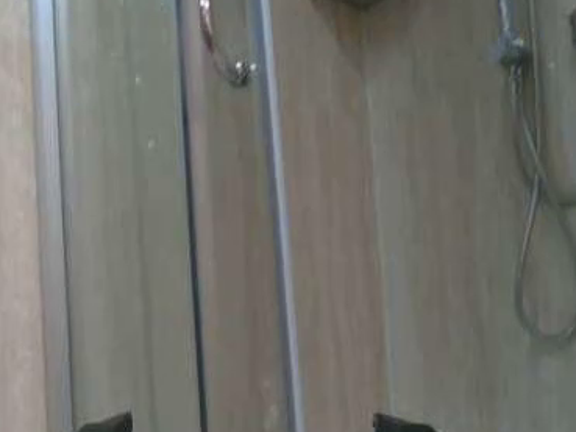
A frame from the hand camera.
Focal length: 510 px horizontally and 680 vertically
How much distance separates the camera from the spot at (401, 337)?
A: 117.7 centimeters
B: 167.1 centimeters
A
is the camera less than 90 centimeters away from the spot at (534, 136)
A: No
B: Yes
A
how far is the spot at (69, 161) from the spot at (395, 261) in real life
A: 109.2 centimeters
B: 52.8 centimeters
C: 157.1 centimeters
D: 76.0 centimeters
D
